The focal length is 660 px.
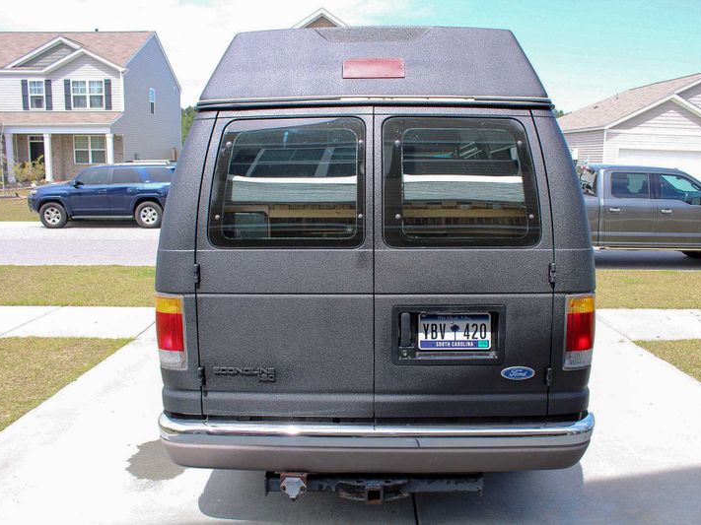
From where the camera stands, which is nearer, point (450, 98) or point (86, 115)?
point (450, 98)

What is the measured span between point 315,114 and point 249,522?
2.14 metres

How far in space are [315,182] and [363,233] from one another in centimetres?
34

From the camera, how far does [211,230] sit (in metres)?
3.07

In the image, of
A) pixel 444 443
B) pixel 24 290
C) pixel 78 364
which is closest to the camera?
pixel 444 443

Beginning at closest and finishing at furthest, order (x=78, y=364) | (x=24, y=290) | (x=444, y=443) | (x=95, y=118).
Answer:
(x=444, y=443) < (x=78, y=364) < (x=24, y=290) < (x=95, y=118)

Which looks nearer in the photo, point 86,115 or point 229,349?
point 229,349

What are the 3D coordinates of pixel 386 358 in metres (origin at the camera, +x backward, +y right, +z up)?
(-3.06, 0.17, -0.44)

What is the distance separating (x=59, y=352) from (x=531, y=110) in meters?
5.03

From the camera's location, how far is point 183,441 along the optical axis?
3.03 meters

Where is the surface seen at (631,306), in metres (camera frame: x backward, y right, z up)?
(-8.14, 3.50, -0.55)

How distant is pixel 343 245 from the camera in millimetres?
3031

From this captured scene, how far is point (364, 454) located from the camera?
2.93 m

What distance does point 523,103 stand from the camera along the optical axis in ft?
10.1

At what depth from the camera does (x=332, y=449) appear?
9.62 feet

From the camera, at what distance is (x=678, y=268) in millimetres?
11378

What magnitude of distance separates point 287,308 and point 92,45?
35104 millimetres

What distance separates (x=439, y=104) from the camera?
10.1ft

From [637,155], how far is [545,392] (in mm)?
27118

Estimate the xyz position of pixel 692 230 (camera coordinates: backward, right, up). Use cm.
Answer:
(-1109, 581, 54)

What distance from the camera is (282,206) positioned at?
3106mm

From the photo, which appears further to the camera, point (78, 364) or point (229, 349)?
point (78, 364)

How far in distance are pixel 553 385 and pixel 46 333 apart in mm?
5597
